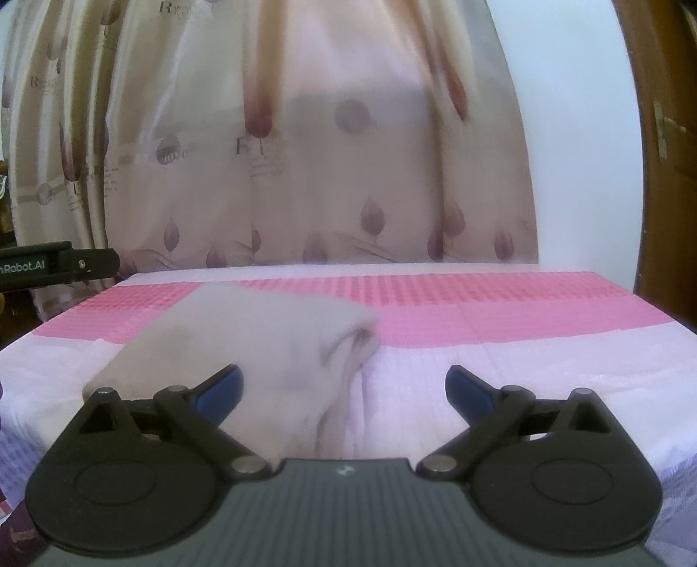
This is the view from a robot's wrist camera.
Query: How far into the scene is the surface at column 476, row 230, counting from the camera? I need it in cm. Number only.
Result: 65.0
Query: Are the camera and the surface at column 529, row 139 separated by more than 100 centimeters?
Result: No
Query: Compute the depth of the surface at column 564, row 322 in camera coordinates. I need it in cm. Number only.
Result: 38.8
Query: What is the distance between the camera and the surface at column 293, row 29? I need it in cm. Number only.
Result: 52.3
